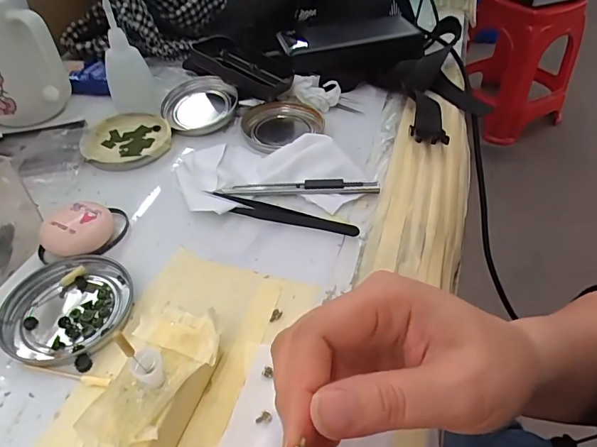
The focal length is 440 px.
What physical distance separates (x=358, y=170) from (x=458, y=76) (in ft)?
0.747

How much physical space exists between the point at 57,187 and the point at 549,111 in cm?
192.0

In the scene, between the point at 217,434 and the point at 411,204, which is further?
the point at 411,204

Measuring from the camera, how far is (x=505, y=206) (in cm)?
177.9

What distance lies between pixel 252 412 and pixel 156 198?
198 millimetres

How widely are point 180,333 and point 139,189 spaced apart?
0.177m

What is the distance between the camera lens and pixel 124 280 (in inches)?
11.83

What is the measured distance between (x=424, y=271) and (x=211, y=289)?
148 mm

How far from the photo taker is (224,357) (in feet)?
0.854

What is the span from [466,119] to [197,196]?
10.74 inches

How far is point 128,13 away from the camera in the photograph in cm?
48.9

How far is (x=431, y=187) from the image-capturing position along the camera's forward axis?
35.5 cm

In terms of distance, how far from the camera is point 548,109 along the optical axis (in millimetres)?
1779

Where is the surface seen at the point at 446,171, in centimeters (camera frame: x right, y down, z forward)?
(12.4, -4.4, 36.8)

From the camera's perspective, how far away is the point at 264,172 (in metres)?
0.374

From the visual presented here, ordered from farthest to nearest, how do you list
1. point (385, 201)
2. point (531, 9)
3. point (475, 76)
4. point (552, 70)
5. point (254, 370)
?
point (475, 76)
point (552, 70)
point (531, 9)
point (385, 201)
point (254, 370)

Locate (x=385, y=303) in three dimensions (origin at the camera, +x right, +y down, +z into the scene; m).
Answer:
(0.035, 0.032, 0.174)

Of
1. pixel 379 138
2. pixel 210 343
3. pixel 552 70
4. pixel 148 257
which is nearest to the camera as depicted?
pixel 210 343

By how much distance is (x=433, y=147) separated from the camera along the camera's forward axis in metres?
0.379

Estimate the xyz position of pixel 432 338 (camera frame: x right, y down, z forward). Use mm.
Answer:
(54, 46, 175)

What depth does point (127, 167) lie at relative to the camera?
386mm

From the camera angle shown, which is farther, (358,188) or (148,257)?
(358,188)
